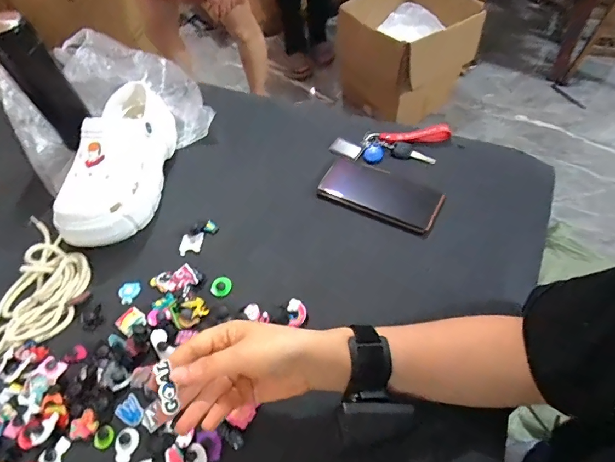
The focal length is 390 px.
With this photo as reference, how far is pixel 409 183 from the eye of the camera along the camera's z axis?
54.3 centimetres

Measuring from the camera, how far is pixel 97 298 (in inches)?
19.08

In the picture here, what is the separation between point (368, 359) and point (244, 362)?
10.5 centimetres

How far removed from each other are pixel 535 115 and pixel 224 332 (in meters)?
1.86

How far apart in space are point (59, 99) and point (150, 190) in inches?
8.23

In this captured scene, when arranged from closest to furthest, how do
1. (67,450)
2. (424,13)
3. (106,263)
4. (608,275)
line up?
(608,275) → (67,450) → (106,263) → (424,13)

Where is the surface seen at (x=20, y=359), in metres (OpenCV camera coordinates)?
(-0.325, 0.145, 0.441)

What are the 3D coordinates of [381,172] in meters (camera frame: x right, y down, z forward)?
(0.105, -0.083, 0.554)

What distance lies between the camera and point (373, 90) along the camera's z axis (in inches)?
61.07

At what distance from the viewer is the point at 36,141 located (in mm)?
637

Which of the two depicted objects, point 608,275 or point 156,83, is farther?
point 156,83

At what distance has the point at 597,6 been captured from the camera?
6.949 feet

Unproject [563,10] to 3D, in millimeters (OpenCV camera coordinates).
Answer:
(1267, -1091, 1930)

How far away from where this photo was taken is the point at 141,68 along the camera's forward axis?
0.66 meters

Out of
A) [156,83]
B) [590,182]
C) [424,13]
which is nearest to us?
[156,83]

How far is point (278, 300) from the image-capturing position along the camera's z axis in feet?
1.70

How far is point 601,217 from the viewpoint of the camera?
1419 mm

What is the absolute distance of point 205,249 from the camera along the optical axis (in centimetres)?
51.4

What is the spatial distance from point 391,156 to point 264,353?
0.36 meters

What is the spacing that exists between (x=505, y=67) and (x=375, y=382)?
78.44 inches

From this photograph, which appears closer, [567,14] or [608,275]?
[608,275]

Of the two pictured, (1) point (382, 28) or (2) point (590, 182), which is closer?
(2) point (590, 182)

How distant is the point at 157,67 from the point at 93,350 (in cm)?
47.3
